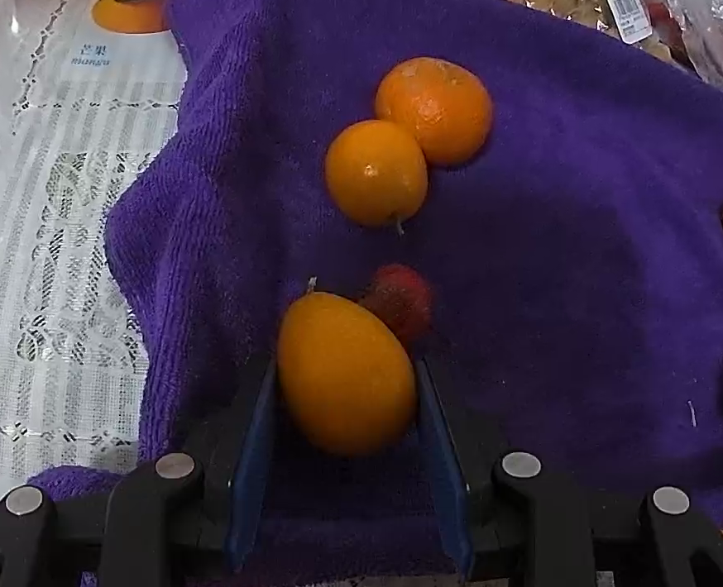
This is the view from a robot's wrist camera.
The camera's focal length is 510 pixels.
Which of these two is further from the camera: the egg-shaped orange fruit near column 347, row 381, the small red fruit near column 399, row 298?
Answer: The small red fruit.
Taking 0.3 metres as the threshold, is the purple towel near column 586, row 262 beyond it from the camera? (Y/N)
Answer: N.
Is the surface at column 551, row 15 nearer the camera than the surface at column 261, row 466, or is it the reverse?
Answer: The surface at column 261, row 466.
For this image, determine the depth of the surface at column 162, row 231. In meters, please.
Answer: Around 0.119 metres.
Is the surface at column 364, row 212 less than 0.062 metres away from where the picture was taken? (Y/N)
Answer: N.
